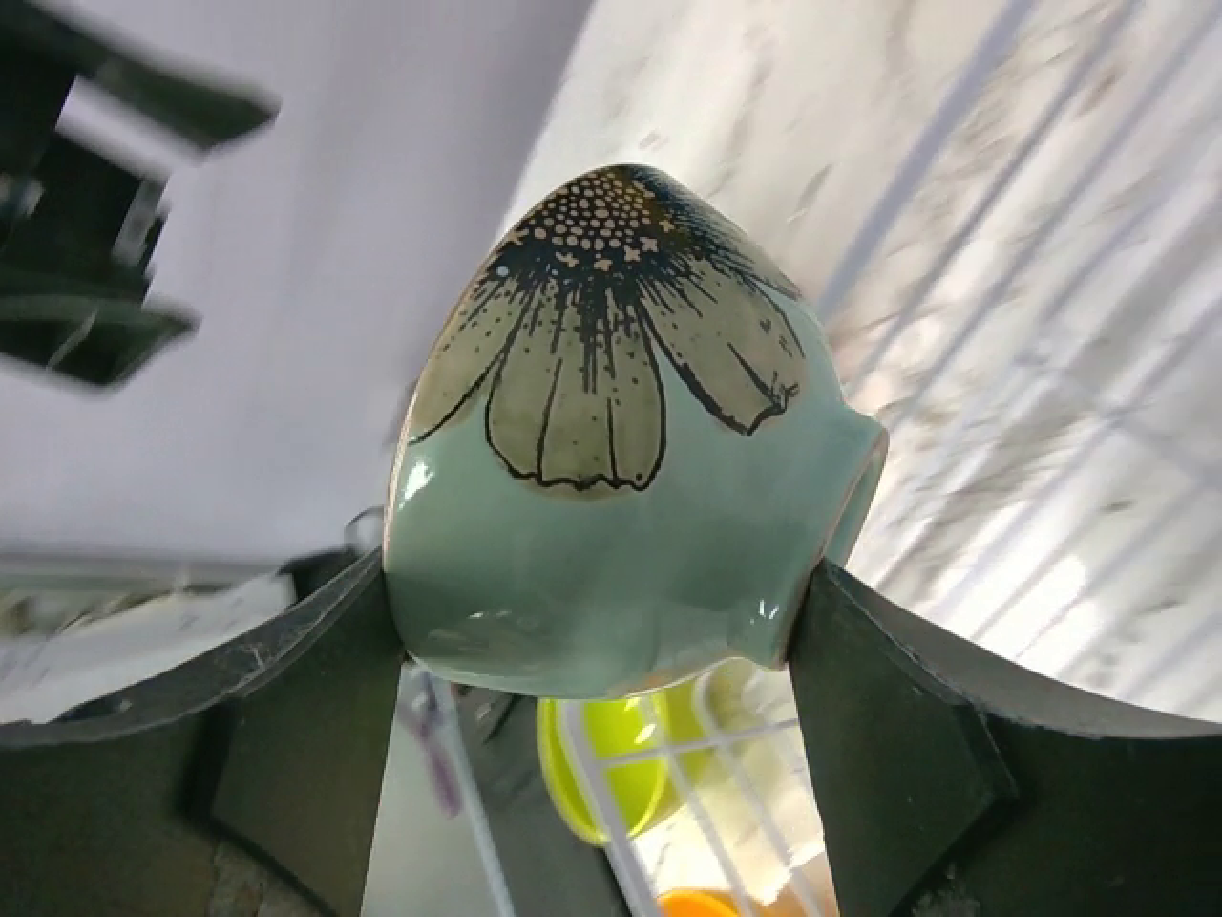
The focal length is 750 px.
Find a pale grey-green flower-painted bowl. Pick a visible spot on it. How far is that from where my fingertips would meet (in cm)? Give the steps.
Where the fingertips would meet: at (598, 564), depth: about 14.9 cm
Pale grey-green flower-painted bowl: at (634, 459), depth: about 11.7 cm
Ahead = object depth - fingertip depth = 11.7 - 14.9 = -3.2 cm
Right of the fingertips: about 0.6 cm
Down from the fingertips: about -2.1 cm
Total distance = sqrt(ahead^2 + right^2 + down^2) = sqrt((-3.2)^2 + 0.6^2 + (-2.1)^2) = 3.9 cm
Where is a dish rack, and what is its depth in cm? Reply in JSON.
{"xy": [1020, 306], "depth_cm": 29.5}
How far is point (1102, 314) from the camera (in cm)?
27.0
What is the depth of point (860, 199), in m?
0.365
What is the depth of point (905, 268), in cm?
33.9
